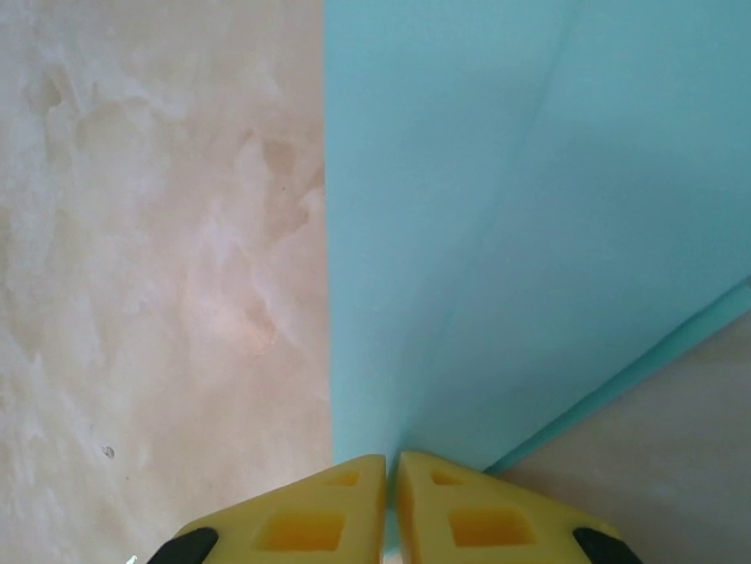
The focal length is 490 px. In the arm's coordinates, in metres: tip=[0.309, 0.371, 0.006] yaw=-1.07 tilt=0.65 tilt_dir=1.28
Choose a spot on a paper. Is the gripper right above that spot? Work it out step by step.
Paper: pixel (558, 168)
Spot straight below the gripper: (398, 477)
Error right in the picture ≈ 0.030 m
Error up in the picture ≈ 0.054 m
Picture right, in the arm's axes = (cos(yaw), sin(yaw)) = (cos(-1.07), sin(-1.07)) = (0.480, -0.877)
Picture up, in the arm's axes = (-sin(yaw), cos(yaw)) = (0.877, 0.480)
Move = error right × picture right + error up × picture up = 0.030 × (0.480, -0.877) + 0.054 × (0.877, 0.480) = (0.062, 0.000) m
Goal = tip + move = (0.309, 0.371) + (0.062, 0.000) = (0.371, 0.371) m
Length of the move = √(0.062² + 0.000²) = 0.062 m
Lined up (within 0.02 m)? 0.062 ≥ 0.02, so no
